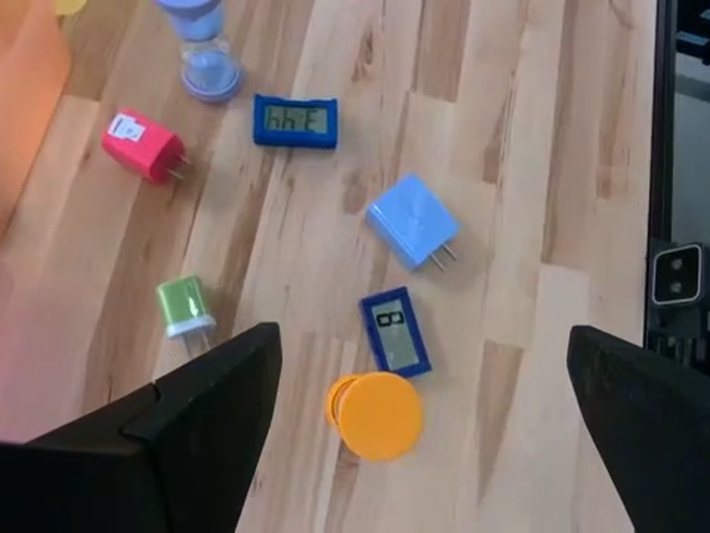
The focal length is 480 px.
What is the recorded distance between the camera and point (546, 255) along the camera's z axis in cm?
37.7

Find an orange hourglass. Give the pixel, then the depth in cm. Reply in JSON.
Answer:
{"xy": [374, 412], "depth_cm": 24.1}

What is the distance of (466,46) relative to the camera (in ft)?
1.34

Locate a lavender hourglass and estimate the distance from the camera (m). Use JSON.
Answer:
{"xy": [203, 46], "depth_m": 0.319}

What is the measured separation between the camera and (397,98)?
39.1 cm

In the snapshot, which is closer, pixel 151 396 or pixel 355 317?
pixel 151 396

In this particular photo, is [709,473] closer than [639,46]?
Yes

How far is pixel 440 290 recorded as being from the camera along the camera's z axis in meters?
0.36

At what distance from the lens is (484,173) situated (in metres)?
0.39

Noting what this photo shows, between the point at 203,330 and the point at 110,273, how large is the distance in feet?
0.26

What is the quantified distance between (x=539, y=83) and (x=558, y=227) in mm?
131

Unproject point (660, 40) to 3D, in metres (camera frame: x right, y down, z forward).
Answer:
(0.290, -0.214, 0.438)

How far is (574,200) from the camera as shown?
1.280 feet

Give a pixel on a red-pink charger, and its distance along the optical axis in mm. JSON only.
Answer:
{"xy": [142, 147], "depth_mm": 324}

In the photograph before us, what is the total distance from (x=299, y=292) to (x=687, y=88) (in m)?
1.64

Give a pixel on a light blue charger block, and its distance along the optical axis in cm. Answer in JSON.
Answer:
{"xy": [414, 222], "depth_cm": 34.1}

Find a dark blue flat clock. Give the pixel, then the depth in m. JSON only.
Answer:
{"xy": [395, 333], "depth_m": 0.338}

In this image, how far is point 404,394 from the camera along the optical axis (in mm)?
244

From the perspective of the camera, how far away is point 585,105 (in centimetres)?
41.2

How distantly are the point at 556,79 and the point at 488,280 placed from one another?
19.8 cm

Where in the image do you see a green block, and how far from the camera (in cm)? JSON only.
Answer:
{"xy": [182, 305], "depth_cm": 30.9}

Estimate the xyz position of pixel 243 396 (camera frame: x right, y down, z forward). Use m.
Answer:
(-0.019, 0.023, 0.085)

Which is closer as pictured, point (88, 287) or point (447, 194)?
point (88, 287)
